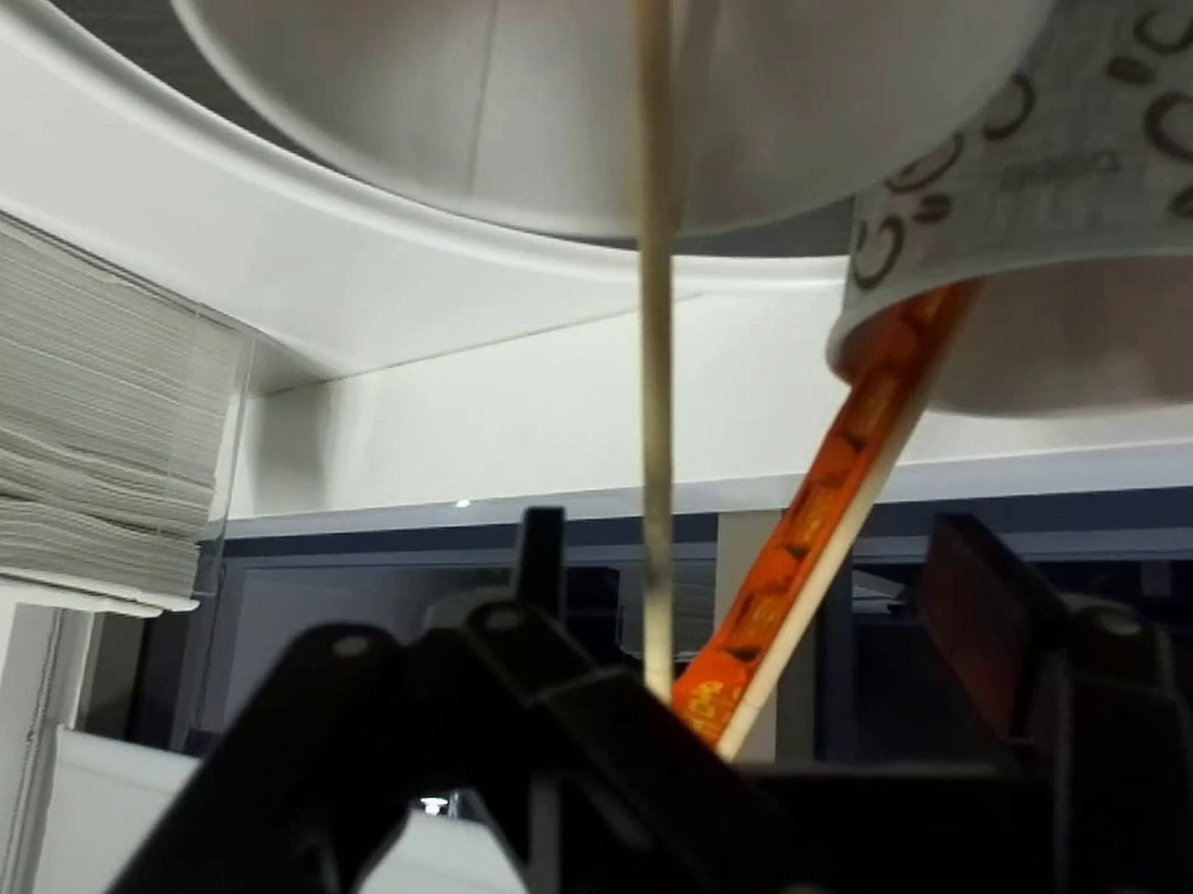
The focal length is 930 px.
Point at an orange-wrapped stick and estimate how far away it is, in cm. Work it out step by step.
Pixel: (728, 680)
Edge pixels: (799, 493), (860, 526)
Span in pixels = sqrt((860 - 799)^2 + (526 - 493)^2) = 69 px
True span ≈ 1.5 cm
Depth = focal length * true span / span in pixels = 930 * 1.5 / 69 = 20.2 cm
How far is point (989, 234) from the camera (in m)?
0.15
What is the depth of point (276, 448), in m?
0.75
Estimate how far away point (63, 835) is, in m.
1.04
